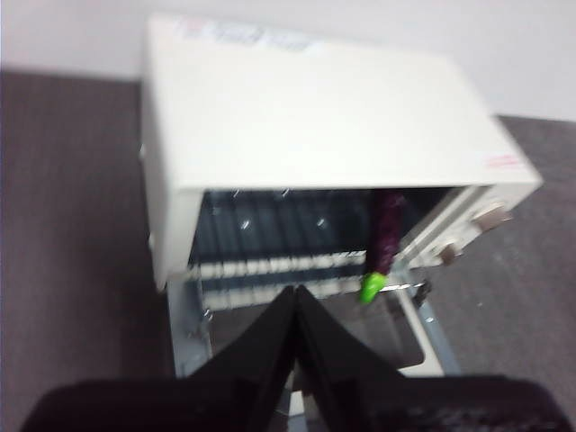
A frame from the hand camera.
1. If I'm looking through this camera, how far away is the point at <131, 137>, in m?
Looking through the camera, the point at <131, 137> is about 0.543 m away.
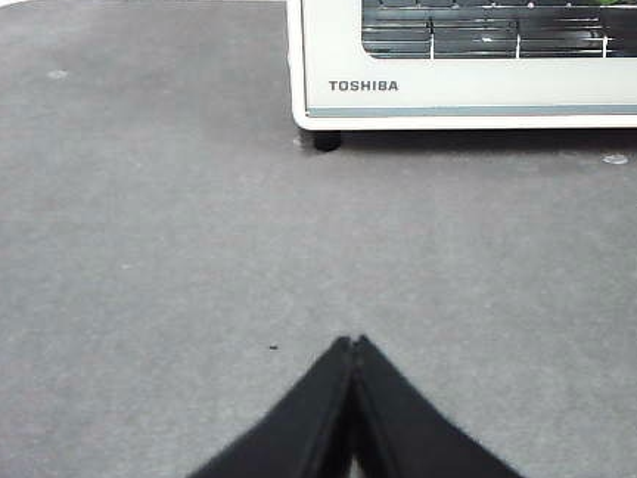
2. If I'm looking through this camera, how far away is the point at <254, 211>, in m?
Looking through the camera, the point at <254, 211> is about 0.383 m away.
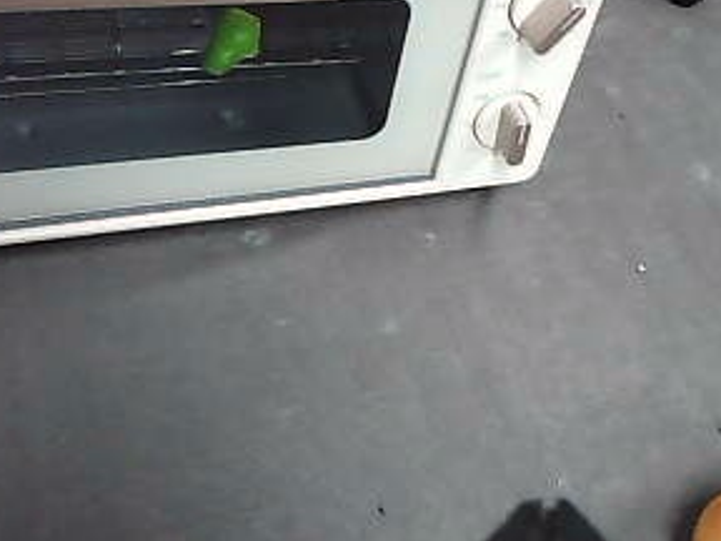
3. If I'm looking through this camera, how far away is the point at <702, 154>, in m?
Looking through the camera, the point at <702, 154> is about 0.716 m away.
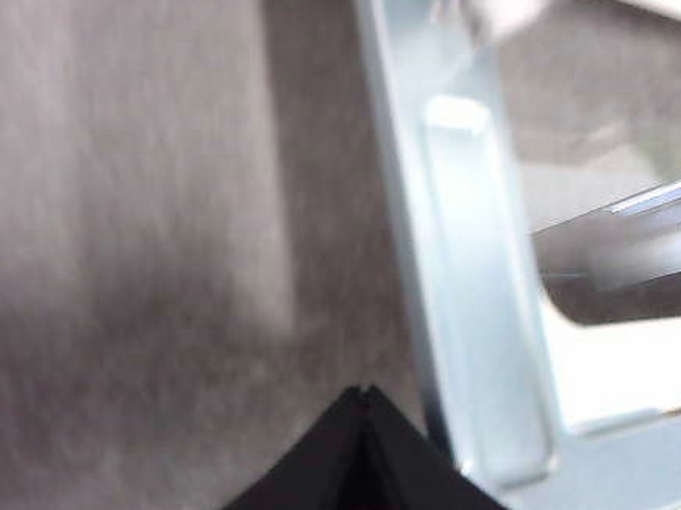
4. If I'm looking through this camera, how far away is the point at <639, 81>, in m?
Looking through the camera, the point at <639, 81> is about 0.262 m away.
